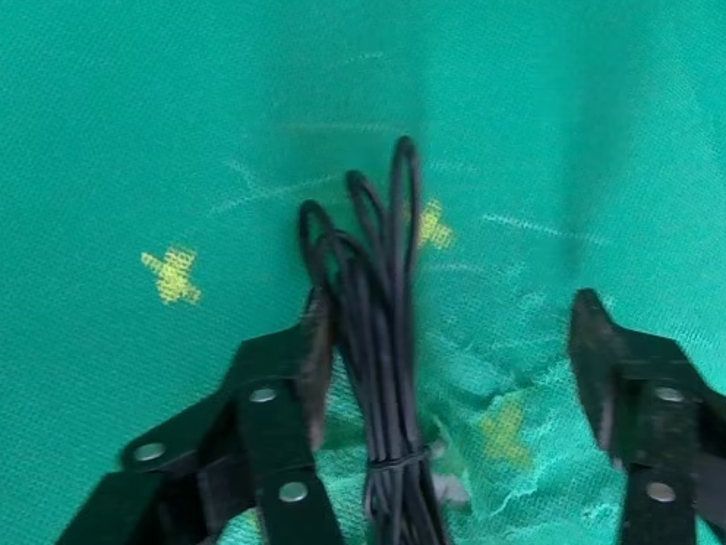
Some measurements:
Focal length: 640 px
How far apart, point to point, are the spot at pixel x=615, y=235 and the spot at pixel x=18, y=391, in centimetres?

Approximately 15.7 centimetres.

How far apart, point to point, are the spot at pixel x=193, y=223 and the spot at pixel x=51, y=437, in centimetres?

Approximately 6.0 centimetres.

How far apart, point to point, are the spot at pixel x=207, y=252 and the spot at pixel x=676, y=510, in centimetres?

Approximately 11.8 centimetres.

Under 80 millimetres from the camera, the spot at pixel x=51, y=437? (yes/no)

No

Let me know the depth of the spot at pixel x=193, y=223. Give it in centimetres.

That's 16.0 centimetres.

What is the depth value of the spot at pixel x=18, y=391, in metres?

Roughly 0.152 metres from the viewpoint.

